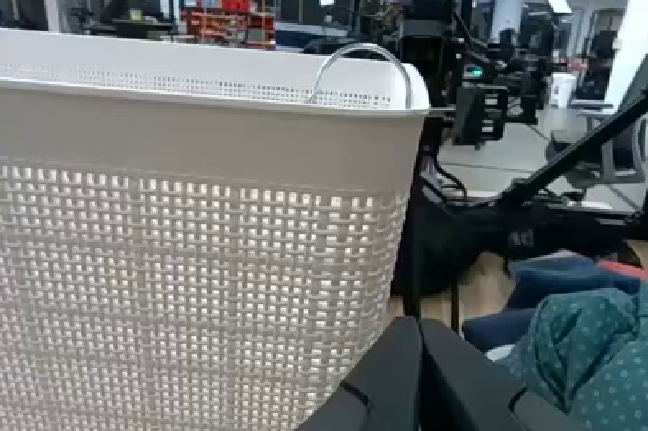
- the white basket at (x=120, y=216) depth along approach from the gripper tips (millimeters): 80
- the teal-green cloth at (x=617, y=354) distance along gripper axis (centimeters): 19
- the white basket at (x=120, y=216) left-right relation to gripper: left
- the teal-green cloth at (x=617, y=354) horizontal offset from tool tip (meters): right 0.14
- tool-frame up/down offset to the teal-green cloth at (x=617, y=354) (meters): down 0.11
